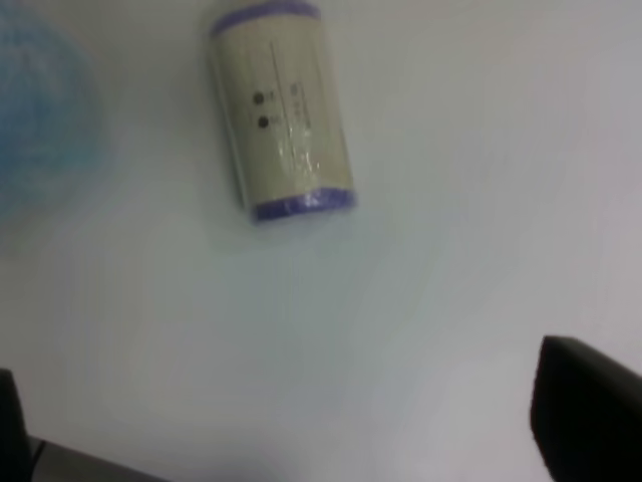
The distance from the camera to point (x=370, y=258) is 0.38 m.
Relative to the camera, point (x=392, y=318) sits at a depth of 0.38 m.
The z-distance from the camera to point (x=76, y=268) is 0.37 m.
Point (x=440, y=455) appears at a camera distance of 0.38 m.
